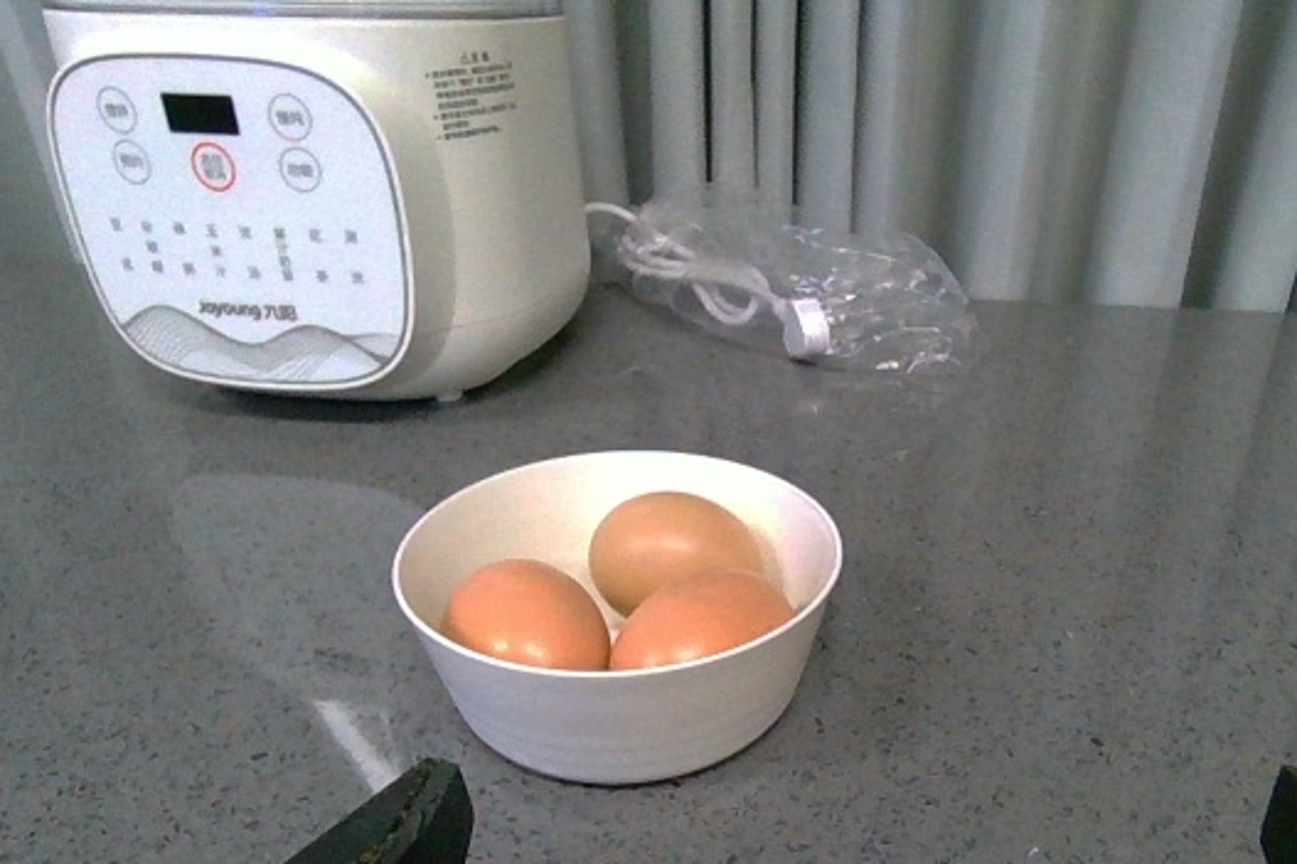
Question: Find the distance between the white bowl at (638,724) and the top egg at (655,540). Report lengths in centimetres. Number only.
Answer: 6.9

Question: Before I do anything, I need to know how wide the white bowl at (638,724) is. Report lengths in centimetres. Number only.
Answer: 10.3

Question: Can you tell me whether the white bowl at (638,724) or the top egg at (655,540) is closer to the camera?
Answer: white bowl

